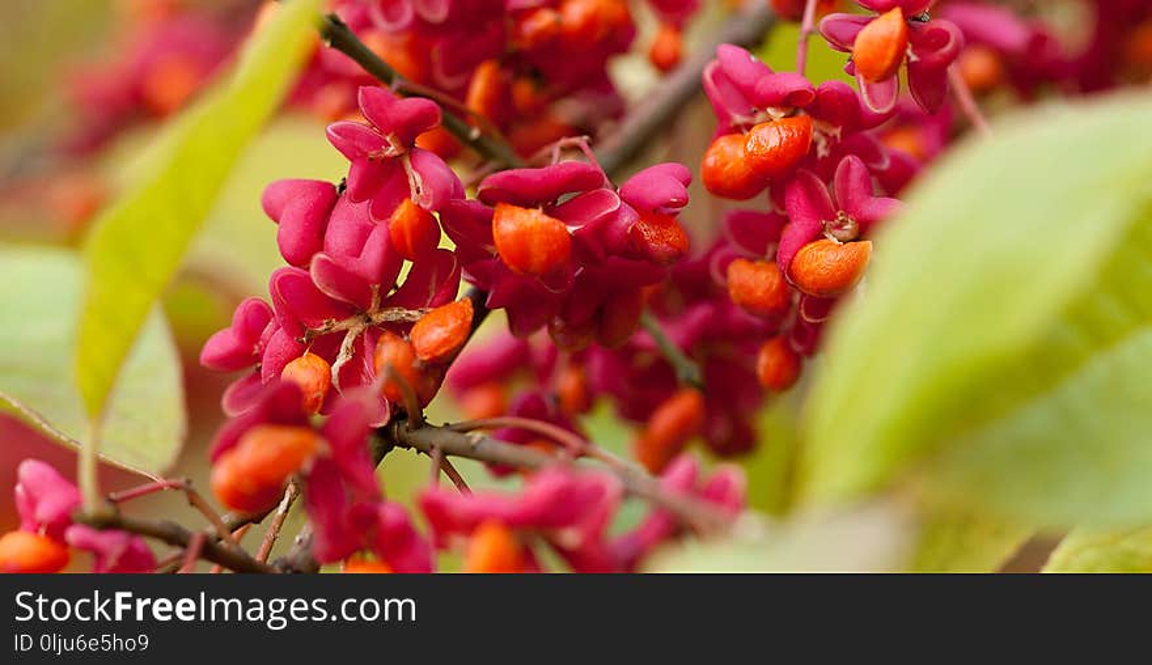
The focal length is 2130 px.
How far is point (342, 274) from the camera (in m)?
0.218
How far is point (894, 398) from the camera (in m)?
0.159
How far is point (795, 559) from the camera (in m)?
0.169
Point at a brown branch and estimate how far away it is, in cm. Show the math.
Location: (542, 460)
Endpoints: (390, 426), (731, 520)
Size in pixels = sqrt((731 - 390)**2 + (520 - 426)**2) = 354 px
Physical size ~ 3.3 cm
Distance from the camera = focal length * physical size / size in pixels = 2130 * 3.3 / 354 = 19.9 cm
